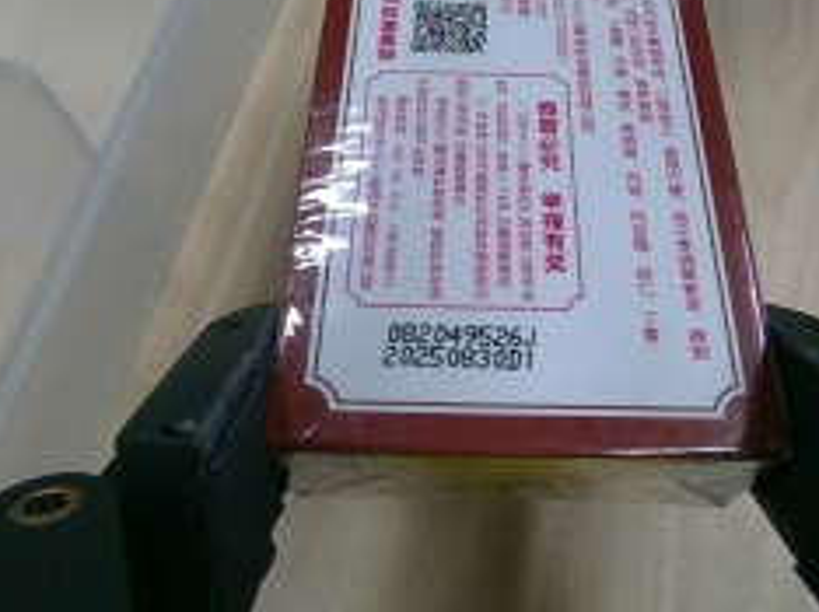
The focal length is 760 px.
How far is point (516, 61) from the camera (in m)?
0.094
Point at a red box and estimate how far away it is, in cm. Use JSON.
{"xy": [523, 344], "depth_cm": 7.9}
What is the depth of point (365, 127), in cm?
9.0
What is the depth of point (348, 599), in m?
0.137
